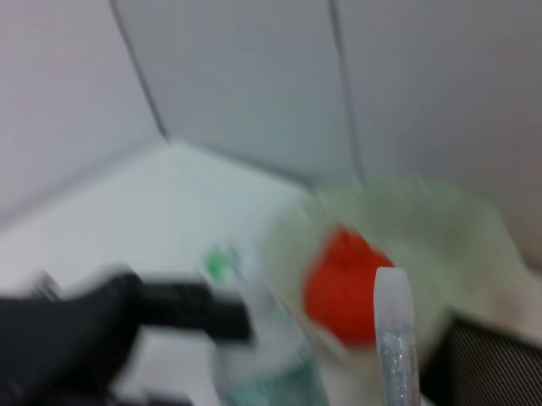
### does the spot at (130, 49) sit closer to the lens than the spot at (367, 110) does
Nope

### Ranking the spot at (423, 329) and the spot at (202, 177) by distance from the camera, which comes out farther?
spot at (202, 177)

### Give the depth of the spot at (150, 382) relative to the camera. Give it in cm.
44.4

### Between the spot at (140, 304) and the spot at (34, 244), what's closest to the camera?
spot at (140, 304)

### Work out how far the spot at (367, 110) is from the spot at (150, 382). Give it in cm.
33.3

